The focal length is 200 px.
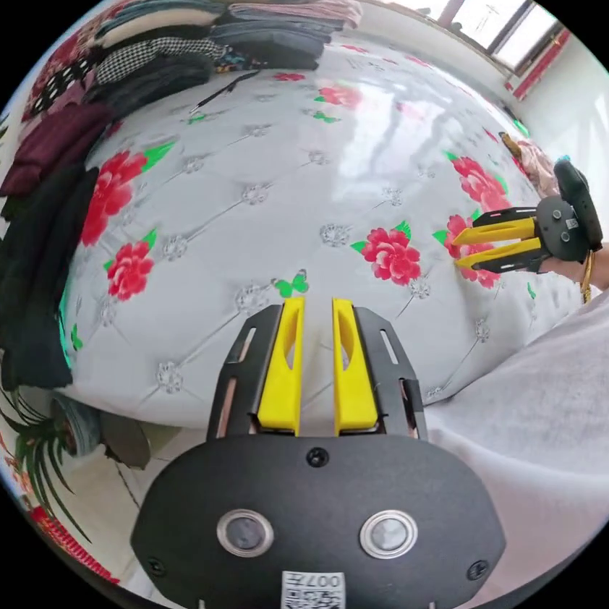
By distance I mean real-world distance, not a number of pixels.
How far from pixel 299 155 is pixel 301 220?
4.64 inches

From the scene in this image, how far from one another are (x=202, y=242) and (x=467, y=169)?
1.699ft

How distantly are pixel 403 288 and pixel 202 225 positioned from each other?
0.242m

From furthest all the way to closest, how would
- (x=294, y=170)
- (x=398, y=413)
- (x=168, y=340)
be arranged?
(x=294, y=170) → (x=168, y=340) → (x=398, y=413)

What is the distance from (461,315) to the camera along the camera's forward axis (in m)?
0.211

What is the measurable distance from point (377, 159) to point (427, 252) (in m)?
0.170

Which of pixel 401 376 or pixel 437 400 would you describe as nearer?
pixel 401 376

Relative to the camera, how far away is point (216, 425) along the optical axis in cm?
6.1

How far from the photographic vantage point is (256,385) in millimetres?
73

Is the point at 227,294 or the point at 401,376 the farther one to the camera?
the point at 227,294

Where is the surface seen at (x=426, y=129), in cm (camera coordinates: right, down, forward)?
(26.9, -40.3, 30.4)

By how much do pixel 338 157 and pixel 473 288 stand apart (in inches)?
10.69

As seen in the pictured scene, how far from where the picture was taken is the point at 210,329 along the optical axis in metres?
0.186

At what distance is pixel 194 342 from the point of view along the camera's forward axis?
182mm

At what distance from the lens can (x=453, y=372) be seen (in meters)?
0.198

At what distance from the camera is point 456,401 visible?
18.7 cm

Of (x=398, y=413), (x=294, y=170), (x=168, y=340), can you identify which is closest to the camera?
(x=398, y=413)

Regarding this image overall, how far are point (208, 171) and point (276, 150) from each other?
0.328ft

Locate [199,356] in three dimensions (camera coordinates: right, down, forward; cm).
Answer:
(-10.2, 5.0, 17.9)

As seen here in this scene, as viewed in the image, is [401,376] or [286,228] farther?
[286,228]

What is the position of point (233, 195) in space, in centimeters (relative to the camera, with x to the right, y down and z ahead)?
(-8.9, -13.1, 22.1)

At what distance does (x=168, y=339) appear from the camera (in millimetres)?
180

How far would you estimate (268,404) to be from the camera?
67mm
